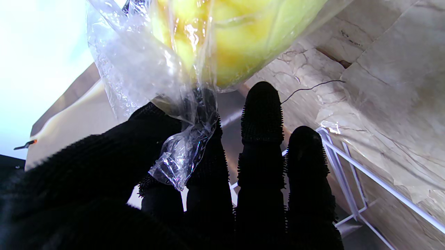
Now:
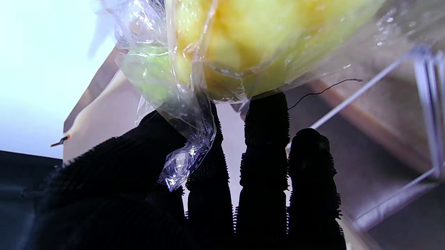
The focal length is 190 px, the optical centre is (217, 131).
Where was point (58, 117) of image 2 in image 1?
[28, 118]
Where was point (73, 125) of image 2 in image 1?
[43, 129]
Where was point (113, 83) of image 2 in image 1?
[90, 92]
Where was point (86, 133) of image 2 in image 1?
[54, 140]
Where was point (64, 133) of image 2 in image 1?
[30, 137]
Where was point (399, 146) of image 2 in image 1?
[334, 187]
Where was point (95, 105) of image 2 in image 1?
[68, 112]
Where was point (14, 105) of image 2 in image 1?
out of view
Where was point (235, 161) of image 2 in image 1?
hidden
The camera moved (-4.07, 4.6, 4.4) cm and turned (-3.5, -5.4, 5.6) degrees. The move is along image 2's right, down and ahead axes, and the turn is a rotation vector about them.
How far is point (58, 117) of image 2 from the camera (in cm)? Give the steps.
Same point in image 1: (28, 118)
Lens distortion: small
Without the rotation = (28, 118) rotated by (3.5, 5.4, -5.6) degrees = (59, 124)
Shift in y = 124 - 117 = 7 px, too small to triangulate
Estimated depth ≈ 110.3 cm
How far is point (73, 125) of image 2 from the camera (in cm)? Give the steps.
Same point in image 1: (43, 129)
Lens distortion: small
Without the rotation = (43, 129) rotated by (3.5, 5.4, -5.6) degrees = (73, 133)
Shift in y = 133 - 125 = 8 px, too small to triangulate
Estimated depth ≈ 102.1 cm
